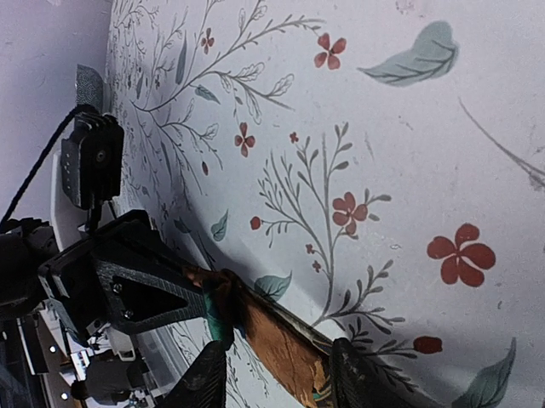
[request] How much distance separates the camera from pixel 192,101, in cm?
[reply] 15.5 centimetres
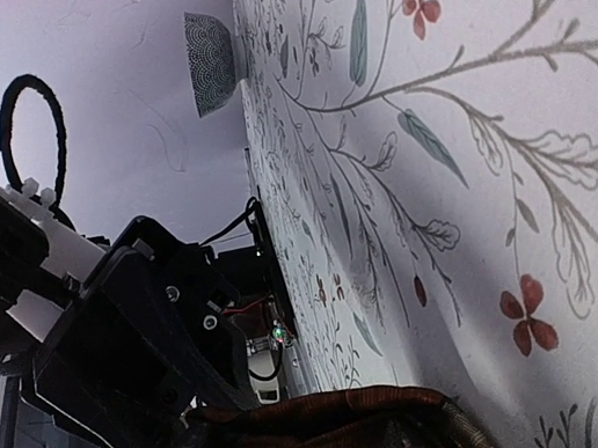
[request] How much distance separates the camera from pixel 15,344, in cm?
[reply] 17.3 centimetres
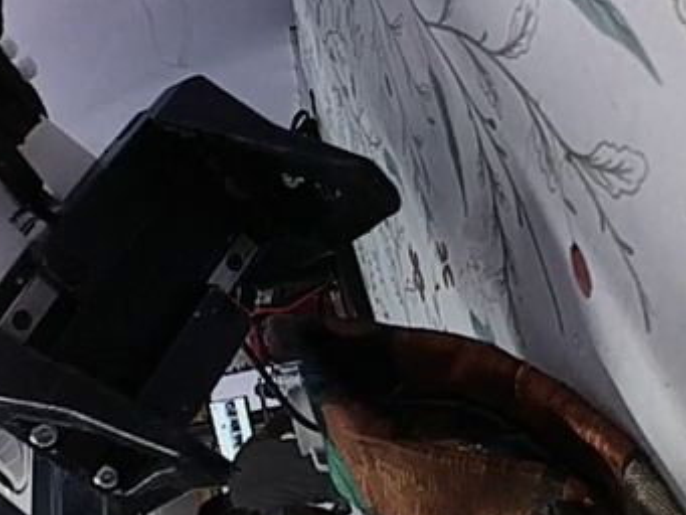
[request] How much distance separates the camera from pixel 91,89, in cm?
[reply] 61.1 centimetres
